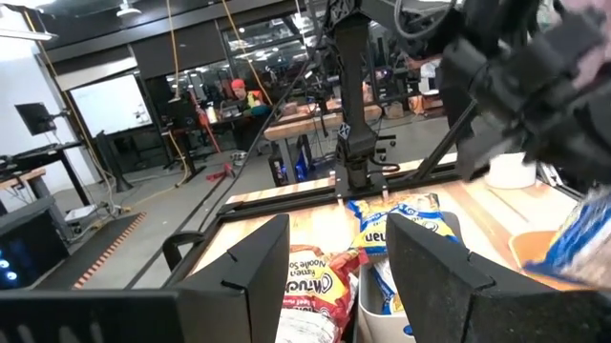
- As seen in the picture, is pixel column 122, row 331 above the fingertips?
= no
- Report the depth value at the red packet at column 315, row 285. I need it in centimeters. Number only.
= 32.9
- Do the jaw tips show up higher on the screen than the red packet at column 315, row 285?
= yes
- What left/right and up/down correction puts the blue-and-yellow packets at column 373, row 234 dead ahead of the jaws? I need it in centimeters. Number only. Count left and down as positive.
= [-7.0, +14.6]
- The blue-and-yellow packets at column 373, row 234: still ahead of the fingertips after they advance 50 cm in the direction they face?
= no
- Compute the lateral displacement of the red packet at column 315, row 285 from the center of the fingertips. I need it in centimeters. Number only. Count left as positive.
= +0.3
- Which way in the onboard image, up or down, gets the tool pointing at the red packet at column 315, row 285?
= down
